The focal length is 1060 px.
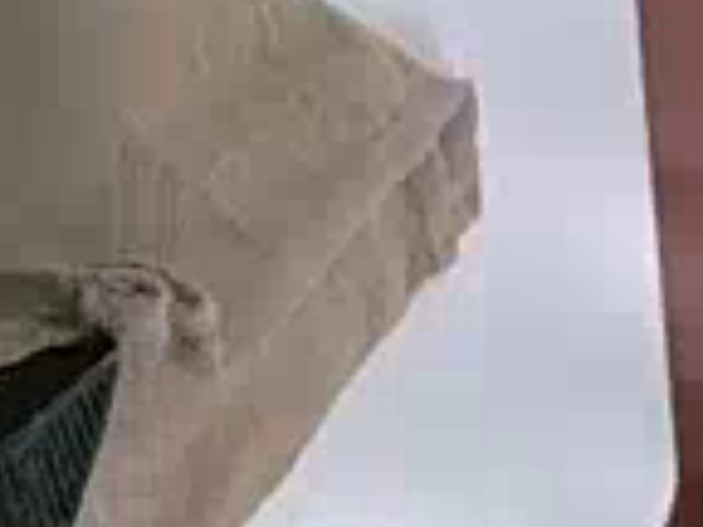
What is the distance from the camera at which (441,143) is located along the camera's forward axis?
1.344ft

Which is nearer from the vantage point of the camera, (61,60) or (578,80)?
(61,60)

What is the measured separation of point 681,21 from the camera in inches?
112.86

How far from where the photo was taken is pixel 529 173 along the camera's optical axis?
1.687 feet

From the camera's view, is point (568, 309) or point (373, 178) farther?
point (568, 309)

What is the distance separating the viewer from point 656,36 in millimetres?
2735

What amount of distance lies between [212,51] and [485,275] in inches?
9.35

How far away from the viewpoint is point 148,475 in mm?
343

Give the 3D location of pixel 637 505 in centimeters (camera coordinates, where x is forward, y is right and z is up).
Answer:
(76.7, 20.8, -17.4)

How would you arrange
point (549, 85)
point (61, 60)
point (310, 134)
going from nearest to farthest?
point (61, 60), point (310, 134), point (549, 85)

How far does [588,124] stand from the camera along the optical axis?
21.84 inches

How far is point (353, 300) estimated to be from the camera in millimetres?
408

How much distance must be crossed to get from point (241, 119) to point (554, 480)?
15.40 inches

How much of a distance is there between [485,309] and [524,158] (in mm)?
76

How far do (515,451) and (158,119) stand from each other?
343 mm

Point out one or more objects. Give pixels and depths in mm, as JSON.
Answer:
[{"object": "towel", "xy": [280, 124], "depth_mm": 323}]

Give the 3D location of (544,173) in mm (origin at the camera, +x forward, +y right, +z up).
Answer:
(526, 98, 46)

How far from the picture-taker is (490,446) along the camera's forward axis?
1.817ft
